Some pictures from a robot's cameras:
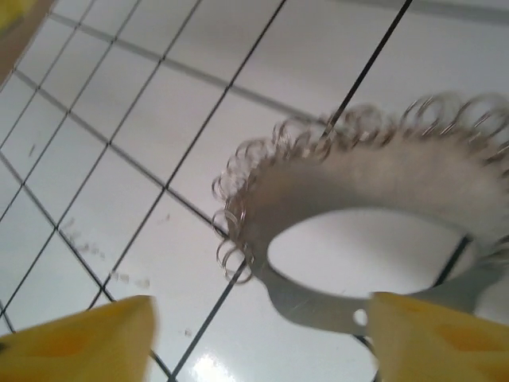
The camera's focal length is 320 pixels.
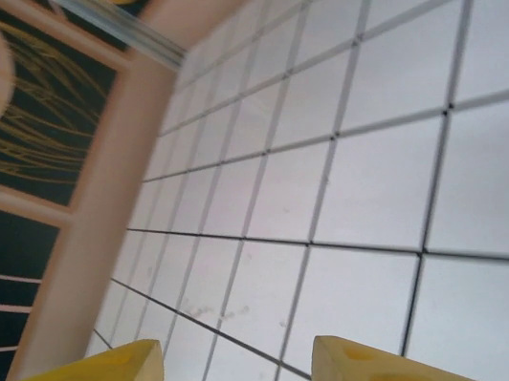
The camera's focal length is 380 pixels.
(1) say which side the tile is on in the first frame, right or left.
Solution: left
